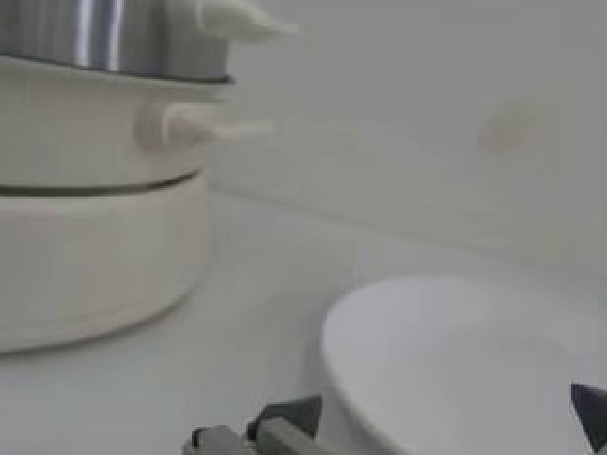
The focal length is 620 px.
Q: Estimate depth: the spot at (359, 294).
A. 434 mm
B. 268 mm
C. 703 mm
D. 165 mm
A: A
Q: Estimate depth: the spot at (517, 207).
A. 688 mm
B. 419 mm
A: A
Q: Estimate depth: the spot at (49, 243).
A. 160 mm
B. 330 mm
C. 77 mm
D. 37 mm
A: B
Q: Estimate depth: the spot at (401, 36).
A. 335 mm
B. 679 mm
C. 165 mm
D. 1375 mm
A: B
Q: Estimate depth: the spot at (93, 55).
A. 149 mm
B. 310 mm
C. 72 mm
D. 645 mm
A: B
Q: Estimate depth: the spot at (130, 284).
A. 198 mm
B. 372 mm
A: B
